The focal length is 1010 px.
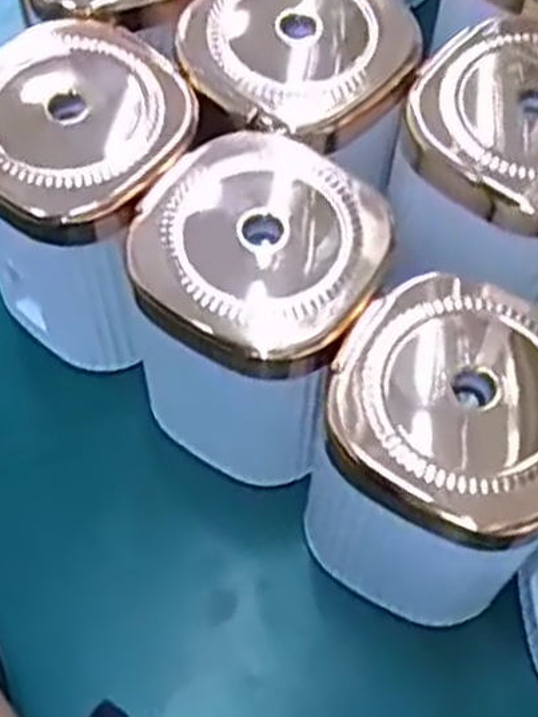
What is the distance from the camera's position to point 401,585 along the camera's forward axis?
10.07 inches

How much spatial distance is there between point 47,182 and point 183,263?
0.04 metres

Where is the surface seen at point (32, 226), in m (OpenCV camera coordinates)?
(-0.055, -0.030, 0.234)

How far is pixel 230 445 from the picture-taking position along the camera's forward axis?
26.9cm

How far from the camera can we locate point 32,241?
239mm

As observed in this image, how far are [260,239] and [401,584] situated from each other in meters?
0.10

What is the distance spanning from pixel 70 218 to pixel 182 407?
0.06m

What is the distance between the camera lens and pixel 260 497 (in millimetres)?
274

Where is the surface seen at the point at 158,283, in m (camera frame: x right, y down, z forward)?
(-0.024, -0.016, 0.223)

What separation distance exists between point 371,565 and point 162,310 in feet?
0.29

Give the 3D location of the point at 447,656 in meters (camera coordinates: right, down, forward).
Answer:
(0.047, 0.079, 0.263)

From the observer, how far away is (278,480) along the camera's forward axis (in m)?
0.27

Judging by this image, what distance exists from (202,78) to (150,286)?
0.199 ft

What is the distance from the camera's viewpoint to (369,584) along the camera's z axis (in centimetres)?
25.9

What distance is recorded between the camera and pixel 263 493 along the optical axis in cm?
27.3

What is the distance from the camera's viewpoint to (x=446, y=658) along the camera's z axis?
0.26 meters

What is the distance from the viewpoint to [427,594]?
0.25 metres

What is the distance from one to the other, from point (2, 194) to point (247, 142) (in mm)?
58
